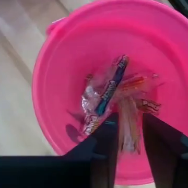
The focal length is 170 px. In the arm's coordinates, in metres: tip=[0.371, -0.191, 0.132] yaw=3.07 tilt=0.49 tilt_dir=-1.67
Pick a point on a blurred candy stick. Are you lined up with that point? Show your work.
Blurred candy stick: at (129, 128)
Going straight down, the gripper lands at: (125, 118)
Gap right in the picture: about 0.004 m
Gap up in the picture: about -0.011 m
Picture right, in the arm's axes = (cos(yaw), sin(yaw)) = (cos(3.07), sin(3.07)) = (-0.997, 0.072)
Picture up, in the arm's axes = (-sin(yaw), cos(yaw)) = (-0.072, -0.997)
Move = gap right * picture right + gap up * picture up = 0.004 * (-0.997, 0.072) + (-0.011) * (-0.072, -0.997) = (-0.003, 0.011) m
Target = tip + move = (0.371, -0.191) + (-0.003, 0.011) = (0.368, -0.180) m
Distance to move = sqrt((-0.003)^2 + 0.011^2) = 0.011 m
Lined up (within 0.02 m)? 0.011 < 0.02, so yes
